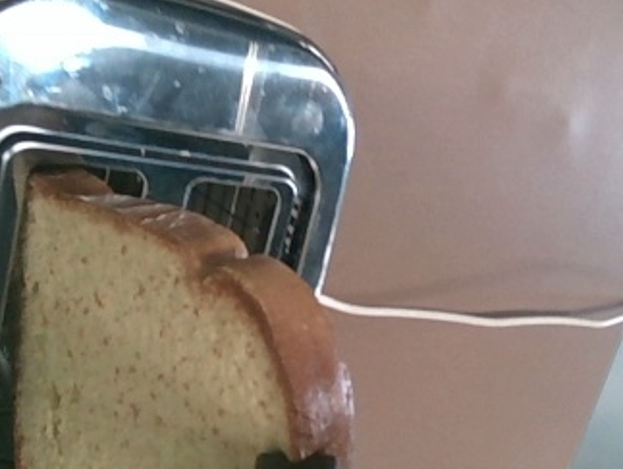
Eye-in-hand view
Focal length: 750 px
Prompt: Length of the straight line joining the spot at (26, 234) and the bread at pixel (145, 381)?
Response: 6.6 centimetres

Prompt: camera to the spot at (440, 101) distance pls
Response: 54.8 centimetres

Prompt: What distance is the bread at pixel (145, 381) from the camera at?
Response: 19.2 centimetres

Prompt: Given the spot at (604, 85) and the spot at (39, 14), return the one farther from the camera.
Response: the spot at (604, 85)

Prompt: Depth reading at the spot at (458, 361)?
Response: 66.6 centimetres

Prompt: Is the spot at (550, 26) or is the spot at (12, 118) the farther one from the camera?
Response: the spot at (550, 26)

